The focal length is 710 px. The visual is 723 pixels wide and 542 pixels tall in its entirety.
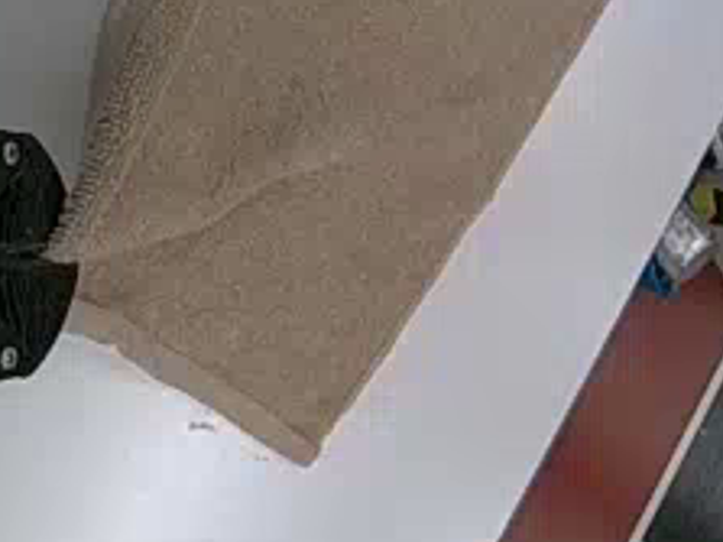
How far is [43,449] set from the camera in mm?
313

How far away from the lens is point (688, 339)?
2.675m

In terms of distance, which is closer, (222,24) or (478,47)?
(222,24)

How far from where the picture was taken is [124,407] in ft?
1.095

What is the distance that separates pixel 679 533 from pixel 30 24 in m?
3.433

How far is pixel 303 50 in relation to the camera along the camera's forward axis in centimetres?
34.7

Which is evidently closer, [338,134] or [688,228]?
[338,134]

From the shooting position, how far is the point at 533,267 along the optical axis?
0.512 meters

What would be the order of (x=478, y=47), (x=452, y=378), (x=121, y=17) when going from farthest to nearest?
(x=452, y=378)
(x=478, y=47)
(x=121, y=17)

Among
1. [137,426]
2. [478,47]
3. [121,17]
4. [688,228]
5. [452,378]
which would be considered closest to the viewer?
[121,17]

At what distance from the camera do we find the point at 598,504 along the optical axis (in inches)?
99.97

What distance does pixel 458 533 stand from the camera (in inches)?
21.05

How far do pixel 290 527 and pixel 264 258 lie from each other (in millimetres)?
173

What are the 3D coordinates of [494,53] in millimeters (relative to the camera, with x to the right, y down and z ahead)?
(80, -132, 428)

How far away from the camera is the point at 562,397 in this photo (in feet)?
1.892

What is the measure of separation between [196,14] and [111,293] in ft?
0.423

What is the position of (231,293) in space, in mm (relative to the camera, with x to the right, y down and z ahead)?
(-66, 11, 351)

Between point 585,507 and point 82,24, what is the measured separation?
2.540 metres

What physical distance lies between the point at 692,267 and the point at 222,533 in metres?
2.105

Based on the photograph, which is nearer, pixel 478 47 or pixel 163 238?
pixel 163 238

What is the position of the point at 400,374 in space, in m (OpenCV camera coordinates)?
(0.024, 0.066, 0.452)

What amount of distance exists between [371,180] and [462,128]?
0.074 m

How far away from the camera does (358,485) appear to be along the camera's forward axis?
0.454 metres
